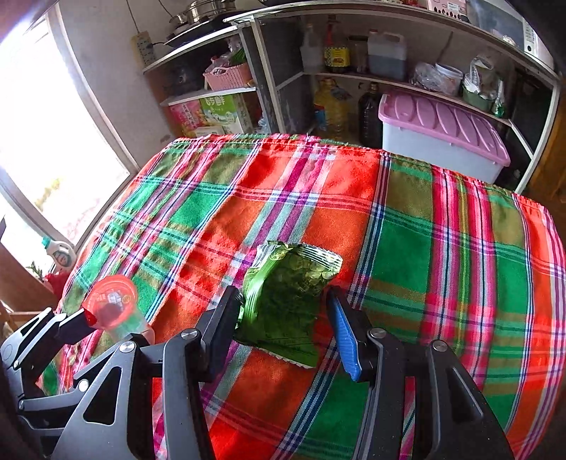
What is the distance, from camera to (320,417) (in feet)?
0.294

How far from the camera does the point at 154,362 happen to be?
6.3 cm

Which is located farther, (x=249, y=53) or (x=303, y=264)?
(x=249, y=53)

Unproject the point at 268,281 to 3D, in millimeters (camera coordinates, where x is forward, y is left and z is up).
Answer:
(106, 6, -22)

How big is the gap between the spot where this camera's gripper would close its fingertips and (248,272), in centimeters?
2.9

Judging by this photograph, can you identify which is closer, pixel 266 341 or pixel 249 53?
pixel 266 341

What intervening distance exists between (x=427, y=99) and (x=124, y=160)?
5.150 feet

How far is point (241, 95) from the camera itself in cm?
83.0

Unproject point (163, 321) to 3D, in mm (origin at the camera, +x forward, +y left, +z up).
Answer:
(139, 90, -63)

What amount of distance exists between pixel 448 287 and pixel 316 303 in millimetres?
94

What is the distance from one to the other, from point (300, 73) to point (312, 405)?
3.489 ft

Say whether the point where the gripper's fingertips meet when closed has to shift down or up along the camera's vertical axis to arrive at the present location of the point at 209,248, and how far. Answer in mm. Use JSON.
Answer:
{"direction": "up", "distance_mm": 28}

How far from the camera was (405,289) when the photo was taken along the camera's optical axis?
12.0 centimetres

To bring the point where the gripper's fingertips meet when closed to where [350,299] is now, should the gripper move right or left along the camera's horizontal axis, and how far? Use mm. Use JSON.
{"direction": "right", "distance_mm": 41}

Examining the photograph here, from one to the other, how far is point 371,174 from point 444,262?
0.301 feet

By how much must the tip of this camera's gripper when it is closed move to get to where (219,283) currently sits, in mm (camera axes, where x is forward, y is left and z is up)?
(19, 46, 4)

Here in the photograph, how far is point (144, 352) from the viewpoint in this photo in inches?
2.62

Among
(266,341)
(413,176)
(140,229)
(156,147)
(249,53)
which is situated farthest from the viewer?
(156,147)

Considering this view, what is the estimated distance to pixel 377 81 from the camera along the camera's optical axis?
26.14 inches

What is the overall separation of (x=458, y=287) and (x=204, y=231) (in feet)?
0.671

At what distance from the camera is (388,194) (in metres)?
0.156

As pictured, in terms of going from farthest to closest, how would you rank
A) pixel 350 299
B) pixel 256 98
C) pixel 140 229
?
pixel 256 98, pixel 140 229, pixel 350 299

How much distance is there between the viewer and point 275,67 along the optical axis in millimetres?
629

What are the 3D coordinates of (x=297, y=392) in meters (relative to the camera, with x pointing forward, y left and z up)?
(0.101, -0.009, -0.088)

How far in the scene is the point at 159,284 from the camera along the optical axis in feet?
0.520

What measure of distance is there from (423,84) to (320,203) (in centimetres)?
88.1

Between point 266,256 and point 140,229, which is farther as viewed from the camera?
point 140,229
